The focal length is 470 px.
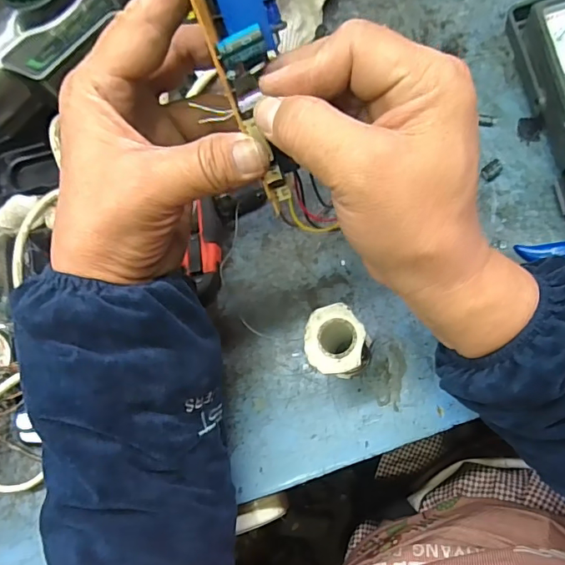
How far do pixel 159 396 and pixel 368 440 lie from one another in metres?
0.152

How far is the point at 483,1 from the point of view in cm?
42.0

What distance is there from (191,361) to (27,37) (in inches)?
10.47

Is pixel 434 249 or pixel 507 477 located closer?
pixel 434 249

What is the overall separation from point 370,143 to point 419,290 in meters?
0.071

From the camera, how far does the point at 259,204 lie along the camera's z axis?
412 millimetres

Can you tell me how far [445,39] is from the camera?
421 mm

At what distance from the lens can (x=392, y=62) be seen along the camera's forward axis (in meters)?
0.215

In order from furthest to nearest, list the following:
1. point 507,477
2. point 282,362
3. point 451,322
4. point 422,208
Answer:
point 507,477 → point 282,362 → point 451,322 → point 422,208

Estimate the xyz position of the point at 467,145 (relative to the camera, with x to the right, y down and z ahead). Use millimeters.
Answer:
(81, -57, 213)

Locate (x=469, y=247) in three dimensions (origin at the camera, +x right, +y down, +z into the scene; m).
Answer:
(0.090, -0.015, 0.224)

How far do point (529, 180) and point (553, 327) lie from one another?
0.583ft

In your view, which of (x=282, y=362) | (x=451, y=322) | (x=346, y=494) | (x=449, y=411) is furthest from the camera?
(x=346, y=494)

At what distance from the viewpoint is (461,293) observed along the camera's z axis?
0.741 feet

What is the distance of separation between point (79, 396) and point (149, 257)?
8.2 centimetres

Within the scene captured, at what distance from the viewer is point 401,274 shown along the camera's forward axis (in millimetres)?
231

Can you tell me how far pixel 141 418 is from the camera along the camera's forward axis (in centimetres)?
26.8

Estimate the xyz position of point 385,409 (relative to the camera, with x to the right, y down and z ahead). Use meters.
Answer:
(0.076, 0.094, 0.332)

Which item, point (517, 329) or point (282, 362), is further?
point (282, 362)

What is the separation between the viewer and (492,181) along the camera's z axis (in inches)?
14.47

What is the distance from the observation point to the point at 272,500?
370mm

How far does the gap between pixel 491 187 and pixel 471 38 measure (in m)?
0.130

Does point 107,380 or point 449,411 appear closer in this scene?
point 107,380
